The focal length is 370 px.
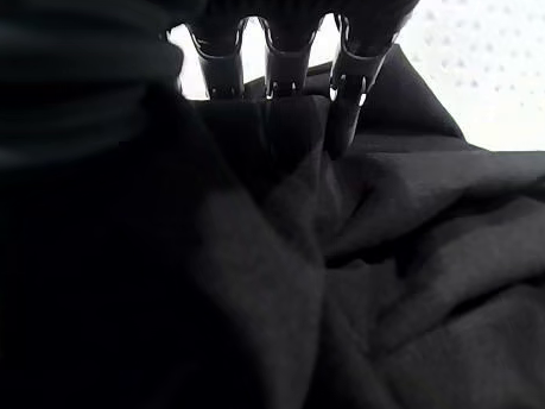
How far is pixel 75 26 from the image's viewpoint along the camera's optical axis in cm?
4.5

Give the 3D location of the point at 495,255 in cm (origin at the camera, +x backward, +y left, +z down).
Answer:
(-13.4, -7.6, 1.7)

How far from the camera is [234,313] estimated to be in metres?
0.070

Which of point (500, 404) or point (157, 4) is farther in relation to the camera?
point (500, 404)

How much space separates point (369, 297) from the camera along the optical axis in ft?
0.374

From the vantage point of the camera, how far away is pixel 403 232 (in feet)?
0.417

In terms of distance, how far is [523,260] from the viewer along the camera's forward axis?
0.137 metres

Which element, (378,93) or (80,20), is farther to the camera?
(378,93)

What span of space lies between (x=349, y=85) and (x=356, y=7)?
31 mm

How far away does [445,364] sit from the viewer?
0.110 metres

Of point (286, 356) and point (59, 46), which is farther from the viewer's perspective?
point (286, 356)

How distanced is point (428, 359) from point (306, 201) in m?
0.057

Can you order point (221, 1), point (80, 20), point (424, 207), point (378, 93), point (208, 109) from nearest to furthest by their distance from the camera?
point (80, 20), point (221, 1), point (208, 109), point (424, 207), point (378, 93)

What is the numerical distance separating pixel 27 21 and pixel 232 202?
41mm

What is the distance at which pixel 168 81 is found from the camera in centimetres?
5.9

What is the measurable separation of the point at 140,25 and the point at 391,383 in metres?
0.103

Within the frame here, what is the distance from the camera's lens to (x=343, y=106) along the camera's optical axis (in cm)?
11.8

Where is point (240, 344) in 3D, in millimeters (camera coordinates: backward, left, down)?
(-71, 6, 27)

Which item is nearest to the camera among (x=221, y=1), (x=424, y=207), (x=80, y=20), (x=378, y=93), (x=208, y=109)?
(x=80, y=20)

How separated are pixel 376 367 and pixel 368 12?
0.296ft

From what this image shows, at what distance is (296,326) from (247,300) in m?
0.017

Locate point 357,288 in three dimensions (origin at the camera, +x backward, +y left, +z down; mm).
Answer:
(-114, -25, 25)

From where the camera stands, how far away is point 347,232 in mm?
121
